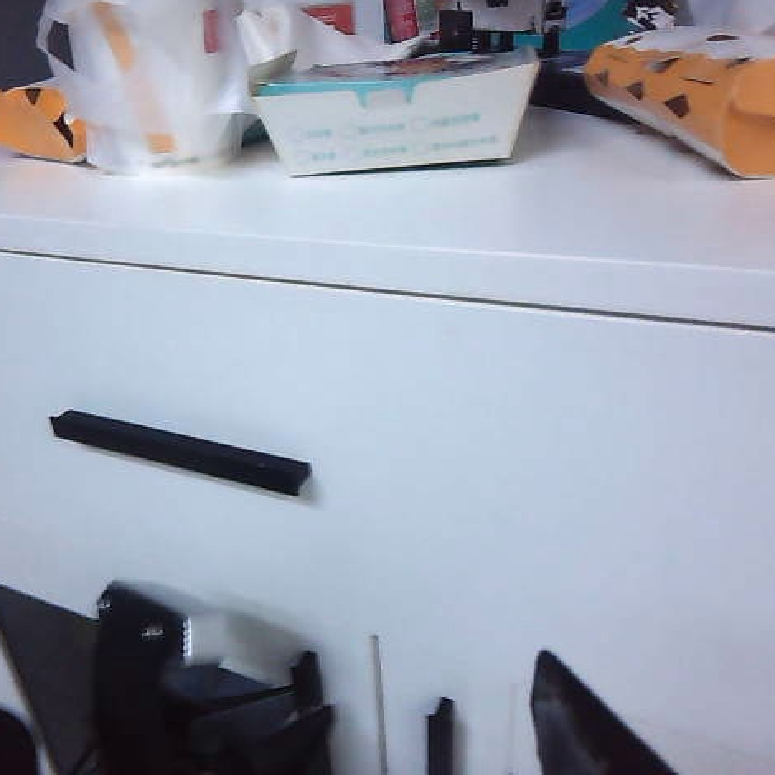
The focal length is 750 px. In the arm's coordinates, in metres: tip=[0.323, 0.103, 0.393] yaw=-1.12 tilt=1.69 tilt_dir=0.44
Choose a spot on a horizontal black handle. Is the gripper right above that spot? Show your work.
Horizontal black handle: pixel (183, 454)
Going straight down, the gripper lands at: (247, 746)
Offset right in the image ≈ -0.061 m
Offset up in the image ≈ 0.238 m
Image right, in the arm's axes = (cos(yaw), sin(yaw)) = (cos(-1.12), sin(-1.12)) = (0.436, -0.900)
Image up, in the arm's axes = (-sin(yaw), cos(yaw)) = (0.900, 0.436)
Move = offset right * image right + offset up * image up = -0.061 * (0.436, -0.900) + 0.238 * (0.900, 0.436) = (0.188, 0.159) m
Goal = tip + move = (0.323, 0.103) + (0.188, 0.159) = (0.511, 0.262) m
Length of the move = sqrt(0.188^2 + 0.159^2) = 0.246 m
Lined up (within 0.02 m)? 0.246 >= 0.02, so no
